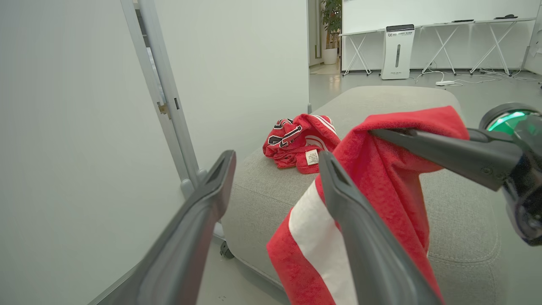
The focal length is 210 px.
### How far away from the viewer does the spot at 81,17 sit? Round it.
About 41 cm

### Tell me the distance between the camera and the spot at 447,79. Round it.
About 282 cm

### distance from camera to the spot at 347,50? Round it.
About 372 cm

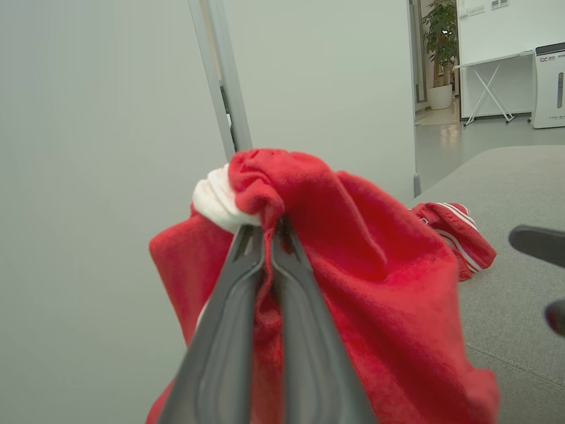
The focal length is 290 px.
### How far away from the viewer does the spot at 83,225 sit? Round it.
About 48 cm

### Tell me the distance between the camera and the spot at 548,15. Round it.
About 270 cm

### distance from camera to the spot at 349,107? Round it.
About 99 cm

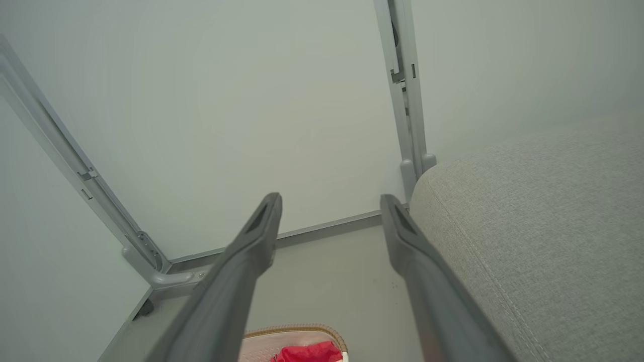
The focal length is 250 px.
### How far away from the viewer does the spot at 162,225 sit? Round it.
About 87 cm

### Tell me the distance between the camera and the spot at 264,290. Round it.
About 78 cm

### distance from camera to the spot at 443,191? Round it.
About 41 cm

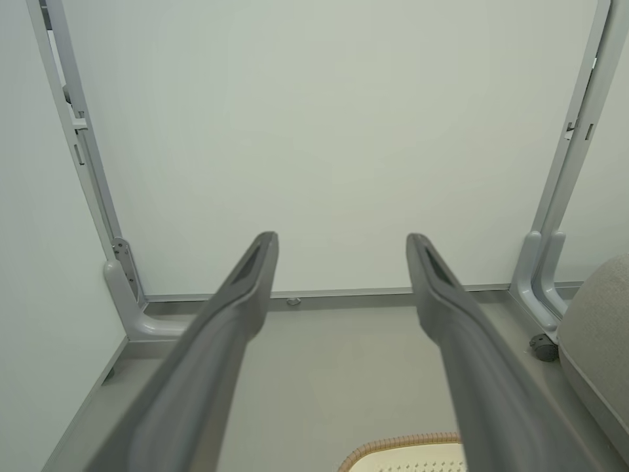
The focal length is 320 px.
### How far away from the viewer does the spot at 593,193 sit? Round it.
About 71 cm

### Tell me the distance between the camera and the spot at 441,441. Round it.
About 41 cm

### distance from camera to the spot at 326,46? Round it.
About 55 cm

